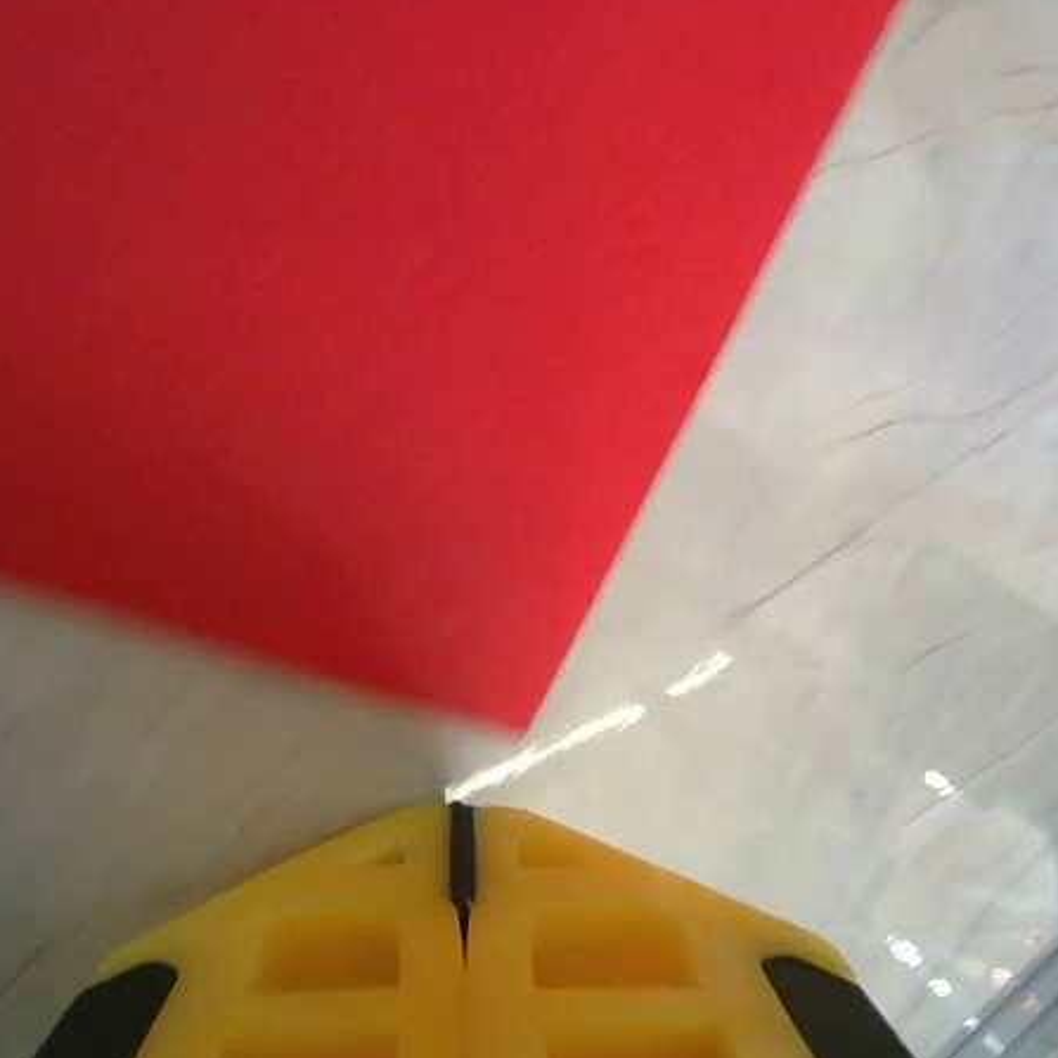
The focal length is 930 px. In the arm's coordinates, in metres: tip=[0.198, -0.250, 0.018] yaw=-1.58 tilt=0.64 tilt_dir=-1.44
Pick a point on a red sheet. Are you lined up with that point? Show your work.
Red sheet: pixel (259, 292)
Going straight down, the gripper lands at: (450, 844)
Gap right in the picture: about -0.017 m
Gap up in the picture: about 0.057 m
Picture right, in the arm's axes = (cos(yaw), sin(yaw)) = (cos(-1.58), sin(-1.58)) = (-0.009, -1.000)
Picture up, in the arm's axes = (-sin(yaw), cos(yaw)) = (1.000, -0.009)
Move = gap right * picture right + gap up * picture up = -0.017 * (-0.009, -1.000) + 0.057 * (1.000, -0.009) = (0.057, 0.016) m
Target = tip + move = (0.198, -0.250) + (0.057, 0.016) = (0.255, -0.234) m
Distance to move = sqrt(0.057^2 + 0.016^2) = 0.059 m
Lined up (within 0.02 m)? 0.059 >= 0.02, so no
